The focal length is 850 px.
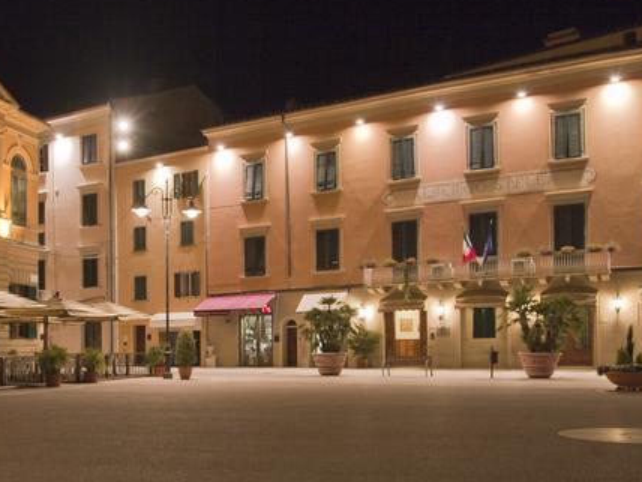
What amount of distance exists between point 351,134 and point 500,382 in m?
17.8

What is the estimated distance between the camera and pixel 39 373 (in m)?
24.4

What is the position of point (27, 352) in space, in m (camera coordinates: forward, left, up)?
(37.12, 13.45, -5.07)

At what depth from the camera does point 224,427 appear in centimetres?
1201

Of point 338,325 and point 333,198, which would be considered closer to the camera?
point 338,325

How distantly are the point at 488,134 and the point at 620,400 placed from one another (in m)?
21.5

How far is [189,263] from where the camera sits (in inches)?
1709

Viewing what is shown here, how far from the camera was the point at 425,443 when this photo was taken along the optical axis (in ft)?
33.5

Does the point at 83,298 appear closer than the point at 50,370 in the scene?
No

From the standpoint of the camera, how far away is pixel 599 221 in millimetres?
35501

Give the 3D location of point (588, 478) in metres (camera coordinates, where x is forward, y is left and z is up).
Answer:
(7.75, -2.32, -2.10)

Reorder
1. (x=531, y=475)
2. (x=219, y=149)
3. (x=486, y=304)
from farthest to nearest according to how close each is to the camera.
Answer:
(x=219, y=149) > (x=486, y=304) > (x=531, y=475)

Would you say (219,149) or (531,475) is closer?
(531,475)

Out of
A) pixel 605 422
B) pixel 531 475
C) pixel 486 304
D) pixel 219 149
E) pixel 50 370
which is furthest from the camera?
pixel 219 149

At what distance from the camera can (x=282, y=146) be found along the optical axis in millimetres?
41396

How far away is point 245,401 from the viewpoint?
56.3 ft

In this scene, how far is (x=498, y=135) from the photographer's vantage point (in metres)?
37.6

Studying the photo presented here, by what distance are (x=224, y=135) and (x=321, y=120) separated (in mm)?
5171

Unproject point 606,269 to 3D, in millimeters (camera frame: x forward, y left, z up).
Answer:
(34522, -10802, -1186)

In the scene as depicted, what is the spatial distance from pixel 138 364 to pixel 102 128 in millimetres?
14995

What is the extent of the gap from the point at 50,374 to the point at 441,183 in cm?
2090

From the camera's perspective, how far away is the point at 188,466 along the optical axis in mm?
8177

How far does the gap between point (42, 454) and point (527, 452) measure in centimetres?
529
